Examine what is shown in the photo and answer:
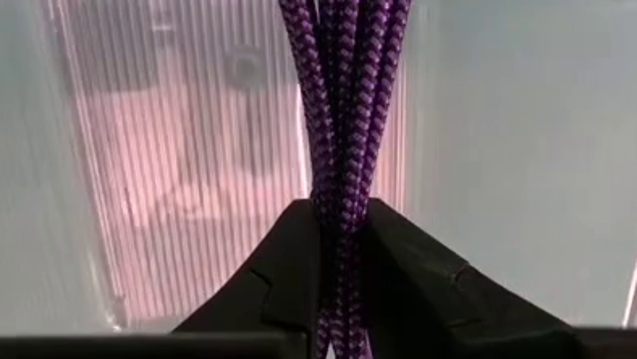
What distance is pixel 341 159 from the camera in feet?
0.309

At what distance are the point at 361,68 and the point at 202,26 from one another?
97 mm

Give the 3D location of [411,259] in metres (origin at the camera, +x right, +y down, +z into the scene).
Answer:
(0.014, 0.012, 0.079)

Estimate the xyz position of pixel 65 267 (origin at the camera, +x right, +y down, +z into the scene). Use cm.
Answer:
(-9.6, 3.3, 19.8)

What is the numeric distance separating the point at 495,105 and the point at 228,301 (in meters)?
0.163

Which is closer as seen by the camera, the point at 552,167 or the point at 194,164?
the point at 194,164

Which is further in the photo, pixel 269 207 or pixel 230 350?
pixel 269 207

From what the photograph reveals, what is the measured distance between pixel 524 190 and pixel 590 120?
0.124ft

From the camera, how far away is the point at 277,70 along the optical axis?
0.181 metres

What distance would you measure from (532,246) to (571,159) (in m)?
0.041

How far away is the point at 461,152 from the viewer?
0.680 feet

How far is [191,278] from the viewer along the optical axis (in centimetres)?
20.9

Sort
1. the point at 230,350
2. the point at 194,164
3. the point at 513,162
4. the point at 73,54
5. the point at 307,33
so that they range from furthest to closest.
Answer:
the point at 513,162 > the point at 194,164 > the point at 73,54 > the point at 307,33 > the point at 230,350

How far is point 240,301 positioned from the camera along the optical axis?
0.065 metres

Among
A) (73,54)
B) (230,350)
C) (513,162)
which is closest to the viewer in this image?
(230,350)

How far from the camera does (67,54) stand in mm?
166

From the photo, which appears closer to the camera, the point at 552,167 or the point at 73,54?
the point at 73,54

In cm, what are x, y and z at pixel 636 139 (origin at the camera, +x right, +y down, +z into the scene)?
(13.1, -1.7, 22.0)

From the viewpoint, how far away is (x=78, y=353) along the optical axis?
35mm

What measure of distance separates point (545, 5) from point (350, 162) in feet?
0.448

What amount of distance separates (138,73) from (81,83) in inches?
0.74

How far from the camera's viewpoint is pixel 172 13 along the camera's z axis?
0.547 feet

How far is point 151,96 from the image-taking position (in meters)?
0.177
